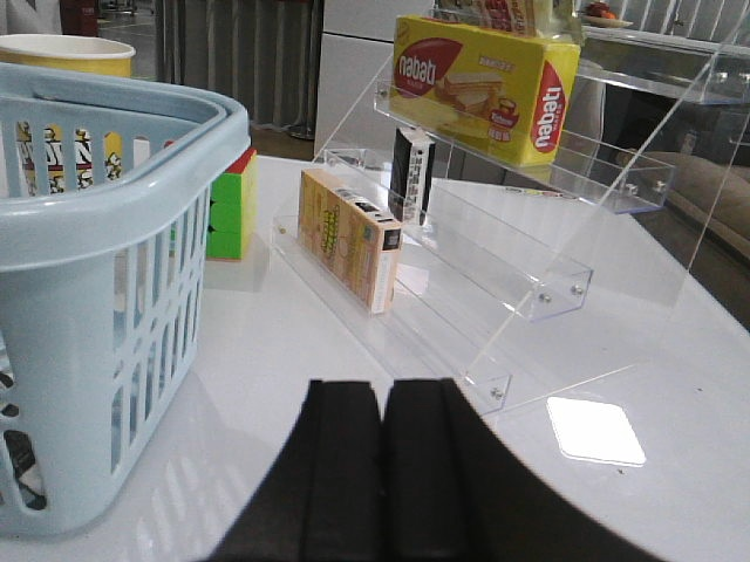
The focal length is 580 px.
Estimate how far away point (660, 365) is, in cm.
49.0
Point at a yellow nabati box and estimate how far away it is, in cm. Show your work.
Pixel: (488, 88)
Edge pixels: (470, 145), (490, 29)
Size in pixels = sqrt((490 - 470)**2 + (145 - 29)**2) = 118 px
Physical size ~ 9.2 cm
Distance = focal length * physical size / size in pixels = 580 * 9.2 / 118 = 45.2 cm
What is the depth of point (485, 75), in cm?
46.3
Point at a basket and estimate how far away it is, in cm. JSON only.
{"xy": [102, 260], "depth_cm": 21.1}
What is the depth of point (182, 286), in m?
0.333
